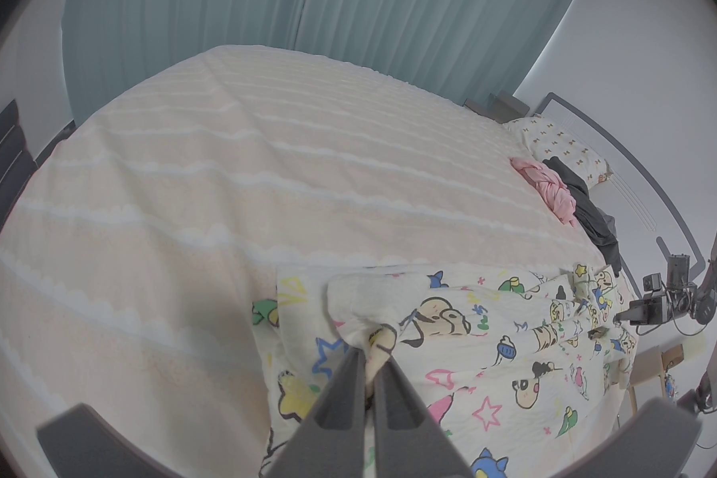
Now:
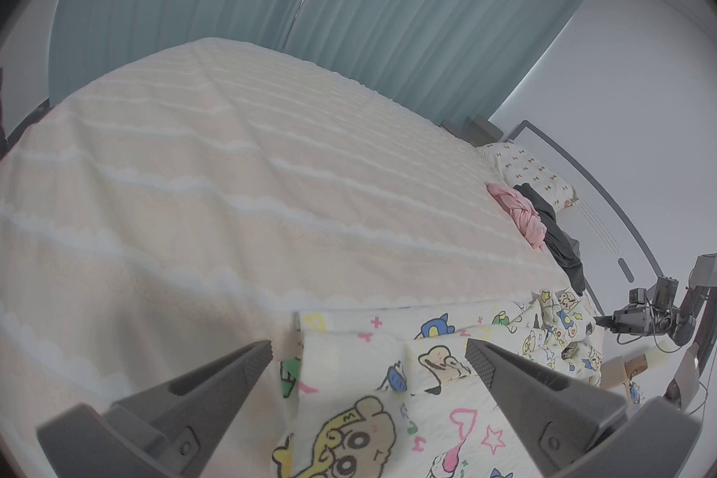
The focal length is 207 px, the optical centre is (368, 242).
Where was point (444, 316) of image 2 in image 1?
[439, 273]
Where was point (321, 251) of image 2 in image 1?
[309, 213]
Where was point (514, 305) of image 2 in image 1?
[531, 275]
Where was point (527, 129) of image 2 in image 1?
[553, 101]
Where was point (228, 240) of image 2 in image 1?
[227, 207]
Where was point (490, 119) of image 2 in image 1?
[514, 95]
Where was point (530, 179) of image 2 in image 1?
[560, 153]
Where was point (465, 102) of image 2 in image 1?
[485, 79]
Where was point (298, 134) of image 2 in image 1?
[301, 120]
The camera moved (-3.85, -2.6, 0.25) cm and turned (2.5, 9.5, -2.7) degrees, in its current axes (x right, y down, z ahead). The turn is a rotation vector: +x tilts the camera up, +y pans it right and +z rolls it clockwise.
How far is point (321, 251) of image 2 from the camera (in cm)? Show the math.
Same point in image 1: (309, 213)
Lens distortion: small
With the camera's turn undone = (309, 213) rotated by (-2.5, -9.5, 2.7) degrees = (271, 217)
Disparity in x = 271 - 321 = -50 px
Pixels from centre = 271 - 368 = -97 px
Depth = (focal length * move right - pixels from centre * move ahead) / disparity = (207 * (-3.85) - (-97) * 0.25) / (-50) = (-796.95 - (-24.25)) / (-50) = -772.7 / (-50) = 15.5 cm
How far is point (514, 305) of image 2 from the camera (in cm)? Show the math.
Same point in image 1: (531, 275)
Lens distortion: too large to triangulate
Depth ~ 24.1 cm
